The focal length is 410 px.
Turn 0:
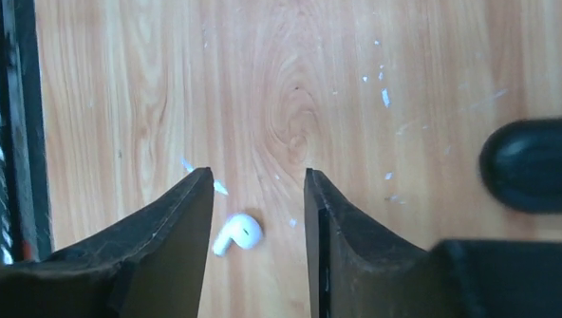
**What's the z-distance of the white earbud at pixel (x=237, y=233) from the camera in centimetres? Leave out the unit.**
21.7

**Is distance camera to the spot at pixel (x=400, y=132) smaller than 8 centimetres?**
No

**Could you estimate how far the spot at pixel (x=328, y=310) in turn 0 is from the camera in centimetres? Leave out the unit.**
7.4

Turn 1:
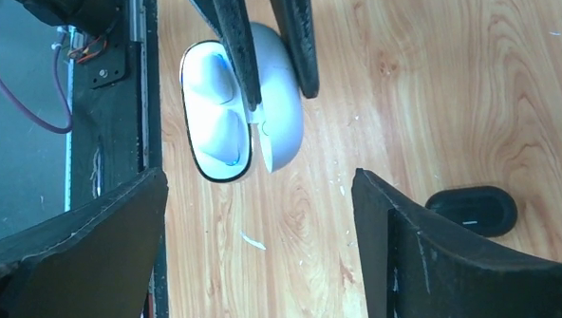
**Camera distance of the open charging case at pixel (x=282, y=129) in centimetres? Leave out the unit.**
12.7

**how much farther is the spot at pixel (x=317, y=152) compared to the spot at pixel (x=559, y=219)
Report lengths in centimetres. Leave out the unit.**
8.9

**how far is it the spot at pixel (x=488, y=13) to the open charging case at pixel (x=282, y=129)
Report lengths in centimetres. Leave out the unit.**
31.4

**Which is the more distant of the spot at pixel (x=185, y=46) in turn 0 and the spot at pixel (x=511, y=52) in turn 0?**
spot at pixel (x=185, y=46) in turn 0

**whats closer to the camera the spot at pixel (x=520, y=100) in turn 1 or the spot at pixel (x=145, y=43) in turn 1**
spot at pixel (x=520, y=100) in turn 1

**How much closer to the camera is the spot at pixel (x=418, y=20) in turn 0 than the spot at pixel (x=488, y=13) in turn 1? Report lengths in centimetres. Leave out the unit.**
16.3

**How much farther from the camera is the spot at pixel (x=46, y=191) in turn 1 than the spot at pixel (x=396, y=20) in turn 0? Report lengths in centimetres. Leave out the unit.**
37.1

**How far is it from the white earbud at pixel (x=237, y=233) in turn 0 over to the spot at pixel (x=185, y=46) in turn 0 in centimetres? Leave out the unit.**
10.7

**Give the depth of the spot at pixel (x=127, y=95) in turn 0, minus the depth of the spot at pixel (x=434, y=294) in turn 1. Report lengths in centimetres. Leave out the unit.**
16.5

